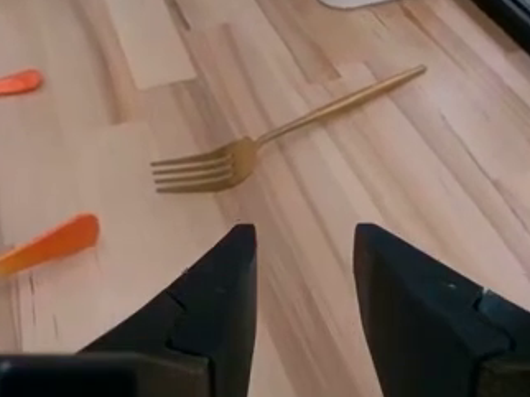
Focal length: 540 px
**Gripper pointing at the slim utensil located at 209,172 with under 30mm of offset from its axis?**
no

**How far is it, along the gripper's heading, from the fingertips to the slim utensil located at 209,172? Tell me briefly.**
187mm along the approach axis.

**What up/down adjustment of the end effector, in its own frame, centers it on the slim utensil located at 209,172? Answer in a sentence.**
Go 63mm down.

